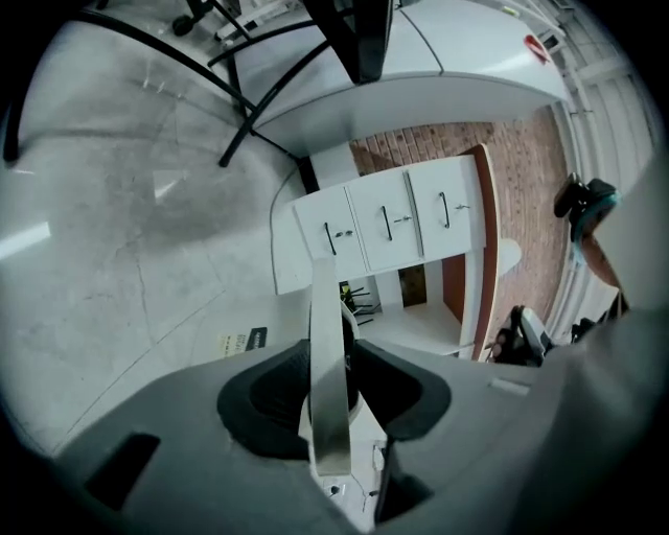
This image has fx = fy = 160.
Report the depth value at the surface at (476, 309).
Estimated at 0.538 metres.
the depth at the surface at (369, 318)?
Maybe 1.095 metres.
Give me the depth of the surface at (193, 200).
Roughly 0.246 metres from the viewpoint.
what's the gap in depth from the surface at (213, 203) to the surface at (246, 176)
0.127 metres behind.
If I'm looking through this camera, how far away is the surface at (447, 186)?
Roughly 0.404 metres.
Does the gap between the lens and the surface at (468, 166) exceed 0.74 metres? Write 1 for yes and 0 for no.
0
